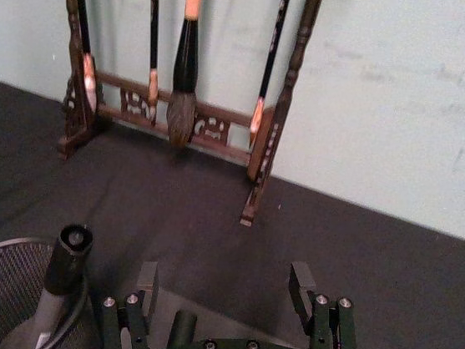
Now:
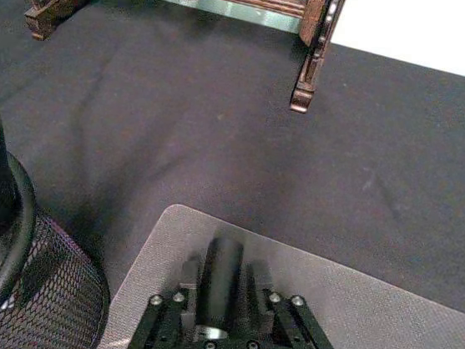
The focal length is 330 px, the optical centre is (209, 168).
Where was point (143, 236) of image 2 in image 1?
hidden
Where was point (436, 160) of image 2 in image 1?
[335, 263]
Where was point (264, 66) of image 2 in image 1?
[223, 190]
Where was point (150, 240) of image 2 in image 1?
hidden
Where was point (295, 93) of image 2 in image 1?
[243, 213]
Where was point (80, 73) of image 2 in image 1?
[92, 186]
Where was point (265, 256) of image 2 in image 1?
[216, 325]
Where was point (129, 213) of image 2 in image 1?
[123, 290]
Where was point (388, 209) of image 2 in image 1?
hidden
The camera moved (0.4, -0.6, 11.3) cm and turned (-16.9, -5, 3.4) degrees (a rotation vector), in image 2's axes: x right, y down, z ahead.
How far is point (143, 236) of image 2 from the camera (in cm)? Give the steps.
In image 1: hidden, so can't triangulate
Depth by eye ≈ 20.0 cm
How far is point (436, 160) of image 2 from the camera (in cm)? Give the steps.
In image 1: (335, 263)
Lens distortion: small
Without the rotation = (335, 263) rotated by (16.9, 5, -3.4) degrees = (367, 156)
Disparity in x = 367 - 436 = -69 px
Pixels from centre = 367 - 209 = 158 px
Depth = (focal length * move right - pixels from centre * move ahead) / disparity = (330 * 0.4 - 158 * 11.3) / (-69) = (132 - 1785.4) / (-69) = -1653.4 / (-69) = 24.0 cm
